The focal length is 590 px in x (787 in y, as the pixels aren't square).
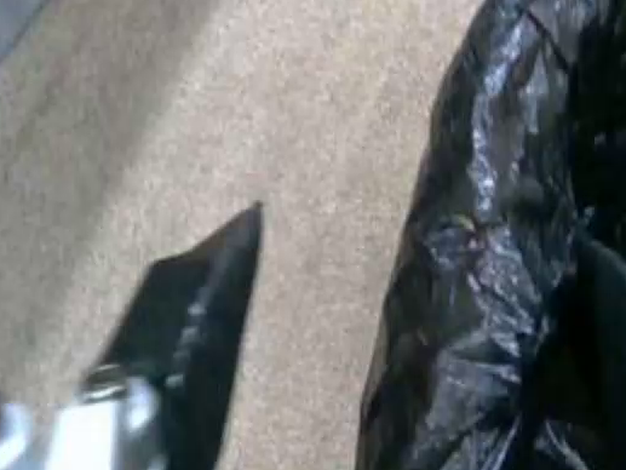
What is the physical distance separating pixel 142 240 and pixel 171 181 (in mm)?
36

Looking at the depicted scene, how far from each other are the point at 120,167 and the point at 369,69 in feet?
0.581

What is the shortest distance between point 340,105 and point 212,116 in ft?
0.289

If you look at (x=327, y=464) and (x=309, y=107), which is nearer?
(x=327, y=464)

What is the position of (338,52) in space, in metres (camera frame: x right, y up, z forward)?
(0.019, 0.097, 0.421)

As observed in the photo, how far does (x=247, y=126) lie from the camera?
0.408 metres

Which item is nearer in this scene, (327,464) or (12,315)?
(327,464)

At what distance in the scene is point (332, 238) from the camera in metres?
0.375

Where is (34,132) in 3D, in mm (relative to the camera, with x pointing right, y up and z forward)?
(-191, 53, 425)

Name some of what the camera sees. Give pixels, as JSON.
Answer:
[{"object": "black bag liner", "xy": [506, 221]}]

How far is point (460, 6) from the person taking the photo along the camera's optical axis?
1.394 ft

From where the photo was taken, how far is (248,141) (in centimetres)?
40.4

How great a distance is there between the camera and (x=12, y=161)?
16.49 inches

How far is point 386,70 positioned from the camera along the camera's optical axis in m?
0.412

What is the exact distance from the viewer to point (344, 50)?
0.421 meters

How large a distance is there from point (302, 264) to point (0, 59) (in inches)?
10.03

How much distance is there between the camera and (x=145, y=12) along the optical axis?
450mm
